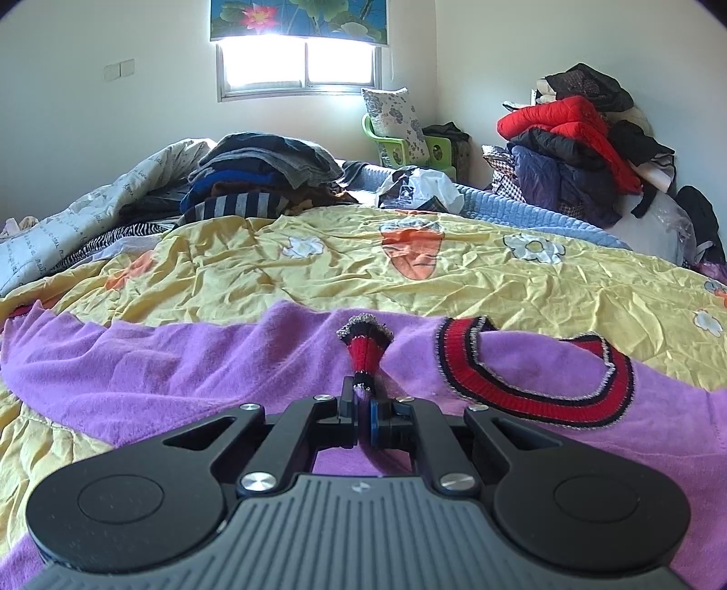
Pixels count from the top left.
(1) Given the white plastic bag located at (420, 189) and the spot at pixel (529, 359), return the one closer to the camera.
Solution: The spot at pixel (529, 359).
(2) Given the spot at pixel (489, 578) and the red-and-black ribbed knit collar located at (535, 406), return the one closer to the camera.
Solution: The spot at pixel (489, 578).
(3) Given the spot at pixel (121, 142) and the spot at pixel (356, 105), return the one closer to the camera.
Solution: The spot at pixel (121, 142).
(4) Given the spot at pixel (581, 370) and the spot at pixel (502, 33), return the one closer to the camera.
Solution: The spot at pixel (581, 370).
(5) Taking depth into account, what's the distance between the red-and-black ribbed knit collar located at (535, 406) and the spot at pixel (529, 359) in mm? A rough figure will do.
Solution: 46 millimeters.
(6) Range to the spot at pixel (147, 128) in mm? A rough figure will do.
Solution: 1408 millimeters.
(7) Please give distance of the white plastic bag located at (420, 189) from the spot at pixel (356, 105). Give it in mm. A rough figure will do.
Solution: 1767 millimeters.
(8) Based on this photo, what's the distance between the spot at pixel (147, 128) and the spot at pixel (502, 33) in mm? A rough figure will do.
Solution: 2310 millimeters.
